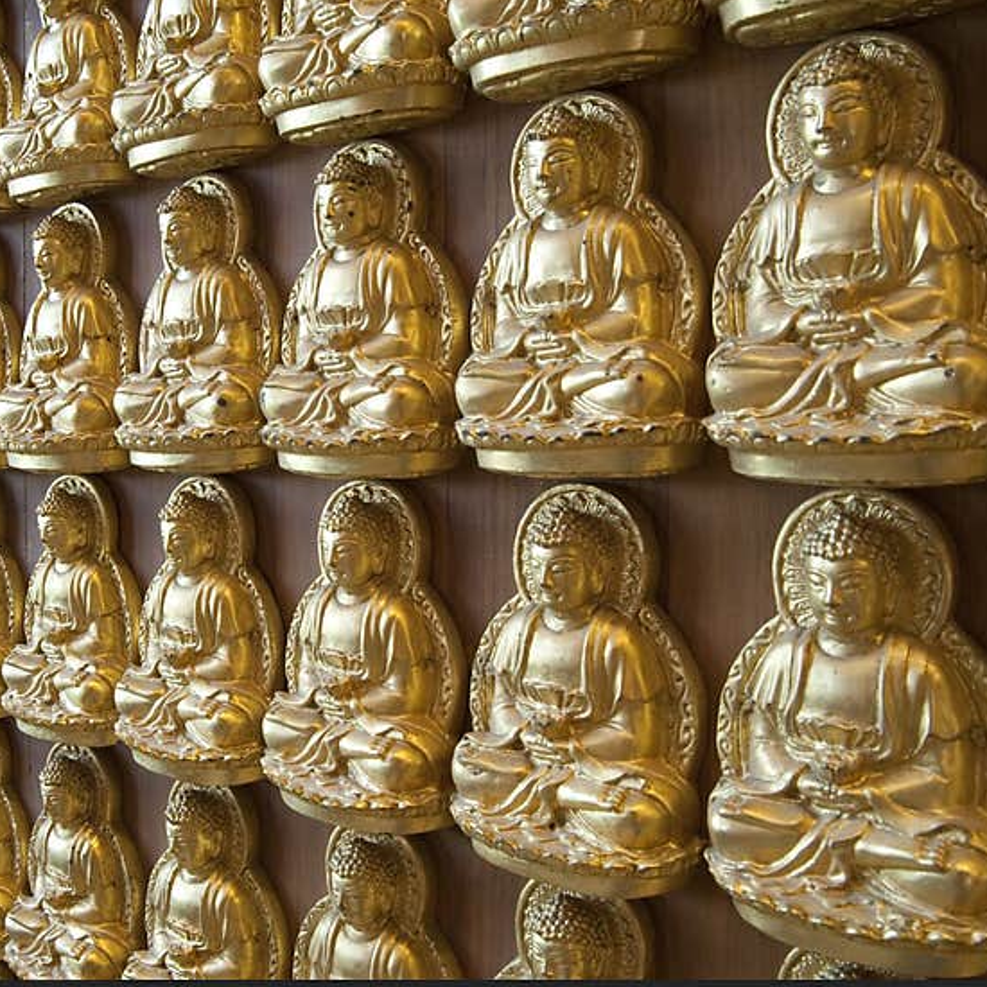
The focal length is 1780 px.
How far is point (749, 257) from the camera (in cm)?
74.4
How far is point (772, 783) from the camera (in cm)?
74.1
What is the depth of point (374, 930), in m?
0.91
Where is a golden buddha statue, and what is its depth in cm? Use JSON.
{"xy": [873, 754], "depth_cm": 71.7}
